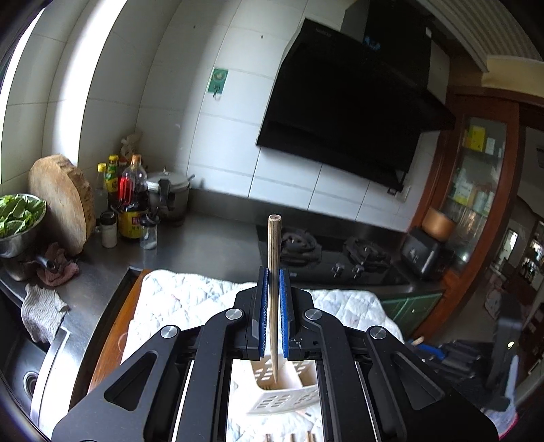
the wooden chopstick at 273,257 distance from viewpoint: 4.9 inches
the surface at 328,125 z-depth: 34.5 inches
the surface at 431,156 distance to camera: 44.1 inches
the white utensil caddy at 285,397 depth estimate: 8.2 inches
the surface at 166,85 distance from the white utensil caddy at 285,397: 45.4 inches
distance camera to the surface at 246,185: 40.0 inches
